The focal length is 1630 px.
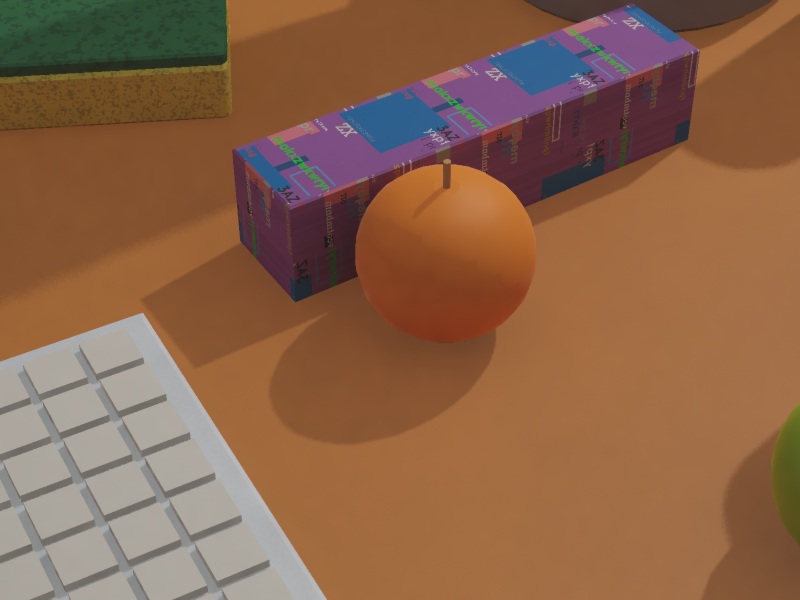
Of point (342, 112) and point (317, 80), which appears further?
point (317, 80)

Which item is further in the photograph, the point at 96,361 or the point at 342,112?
the point at 342,112

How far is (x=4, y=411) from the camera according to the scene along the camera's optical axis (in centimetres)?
50.9

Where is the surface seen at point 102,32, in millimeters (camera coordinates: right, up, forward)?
(-117, 105, 643)

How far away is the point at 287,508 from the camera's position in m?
0.498

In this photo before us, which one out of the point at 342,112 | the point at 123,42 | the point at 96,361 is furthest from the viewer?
the point at 123,42

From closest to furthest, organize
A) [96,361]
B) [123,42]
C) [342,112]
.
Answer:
[96,361]
[342,112]
[123,42]

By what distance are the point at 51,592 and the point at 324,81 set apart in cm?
28.6

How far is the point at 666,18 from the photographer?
690mm

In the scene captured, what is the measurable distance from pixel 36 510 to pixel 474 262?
0.506ft

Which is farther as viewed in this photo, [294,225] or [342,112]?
[342,112]

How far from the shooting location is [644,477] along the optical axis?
507 millimetres

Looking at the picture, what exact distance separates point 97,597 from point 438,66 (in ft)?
1.010

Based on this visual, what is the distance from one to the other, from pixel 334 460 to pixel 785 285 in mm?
177

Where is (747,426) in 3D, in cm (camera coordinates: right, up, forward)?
(11.1, -4.0, 52.3)

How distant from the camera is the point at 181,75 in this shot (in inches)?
25.05

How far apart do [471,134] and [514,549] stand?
0.158 meters

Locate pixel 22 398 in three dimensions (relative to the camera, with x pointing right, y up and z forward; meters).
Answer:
(-0.118, -0.031, 0.510)

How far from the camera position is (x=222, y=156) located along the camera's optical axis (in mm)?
634

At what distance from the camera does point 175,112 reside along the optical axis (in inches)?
25.48

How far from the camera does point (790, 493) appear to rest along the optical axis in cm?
45.7

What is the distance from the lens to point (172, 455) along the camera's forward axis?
491mm

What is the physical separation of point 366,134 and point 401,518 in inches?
5.77
